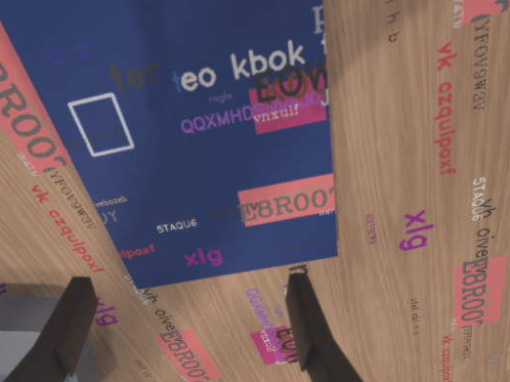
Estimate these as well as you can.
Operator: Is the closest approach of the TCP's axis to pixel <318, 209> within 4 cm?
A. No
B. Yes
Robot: A
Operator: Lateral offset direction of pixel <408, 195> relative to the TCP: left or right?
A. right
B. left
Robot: A
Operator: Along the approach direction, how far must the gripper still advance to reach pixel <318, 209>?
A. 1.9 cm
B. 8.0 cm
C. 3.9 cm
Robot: B
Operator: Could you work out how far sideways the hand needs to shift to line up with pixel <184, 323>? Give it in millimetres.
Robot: Left 19 mm
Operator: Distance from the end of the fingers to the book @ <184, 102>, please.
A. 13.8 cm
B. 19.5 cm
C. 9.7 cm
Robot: C
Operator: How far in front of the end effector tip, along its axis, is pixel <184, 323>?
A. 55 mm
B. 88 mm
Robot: B
